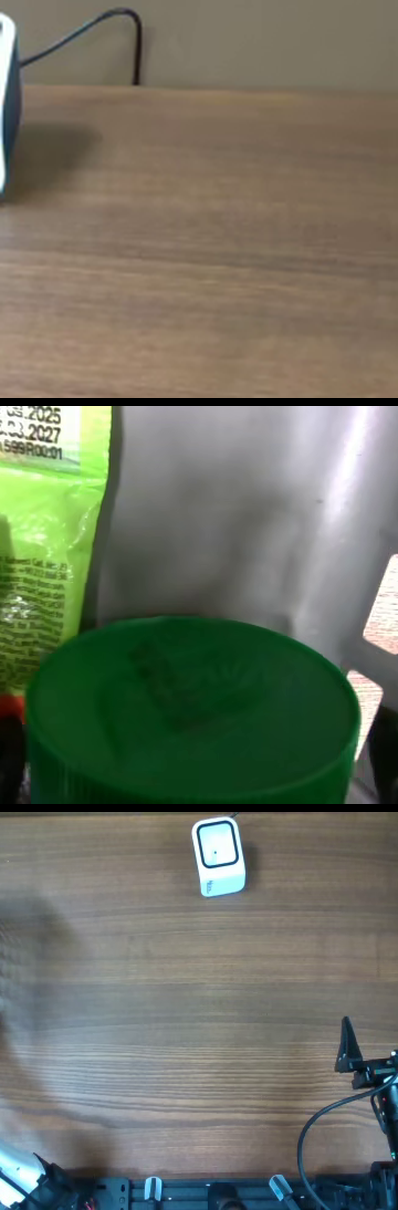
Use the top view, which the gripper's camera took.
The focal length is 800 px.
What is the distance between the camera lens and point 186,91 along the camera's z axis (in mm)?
628

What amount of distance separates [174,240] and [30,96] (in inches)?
9.30

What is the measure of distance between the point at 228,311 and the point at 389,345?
79 mm

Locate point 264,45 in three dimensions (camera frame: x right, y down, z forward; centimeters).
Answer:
(5.2, -12.1, 61.0)

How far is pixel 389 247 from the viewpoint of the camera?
1.452ft

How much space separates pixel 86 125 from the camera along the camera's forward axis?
582 millimetres

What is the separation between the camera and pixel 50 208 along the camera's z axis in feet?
1.59

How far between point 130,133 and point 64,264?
0.16 m

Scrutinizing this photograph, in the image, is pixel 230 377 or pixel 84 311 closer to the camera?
pixel 230 377

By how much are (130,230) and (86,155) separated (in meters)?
0.10

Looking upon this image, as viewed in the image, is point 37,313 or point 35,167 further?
point 35,167

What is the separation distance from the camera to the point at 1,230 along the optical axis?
18.42 inches

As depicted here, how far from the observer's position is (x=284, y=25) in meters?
0.60

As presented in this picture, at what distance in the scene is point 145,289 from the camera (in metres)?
0.42

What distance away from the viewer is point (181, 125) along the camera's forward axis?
0.58 meters

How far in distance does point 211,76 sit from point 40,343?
308 millimetres

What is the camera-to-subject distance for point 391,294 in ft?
1.34

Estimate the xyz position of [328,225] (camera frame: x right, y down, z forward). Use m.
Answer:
(0.075, 0.015, 0.461)

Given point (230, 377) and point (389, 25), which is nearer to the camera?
point (230, 377)

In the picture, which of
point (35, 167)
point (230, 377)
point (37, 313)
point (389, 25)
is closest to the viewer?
point (230, 377)

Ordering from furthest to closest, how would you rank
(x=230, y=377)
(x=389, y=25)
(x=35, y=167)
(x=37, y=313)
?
(x=389, y=25) → (x=35, y=167) → (x=37, y=313) → (x=230, y=377)

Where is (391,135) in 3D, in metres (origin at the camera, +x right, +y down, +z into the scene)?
(0.136, -0.045, 0.554)

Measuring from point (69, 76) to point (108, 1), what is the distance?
0.251ft
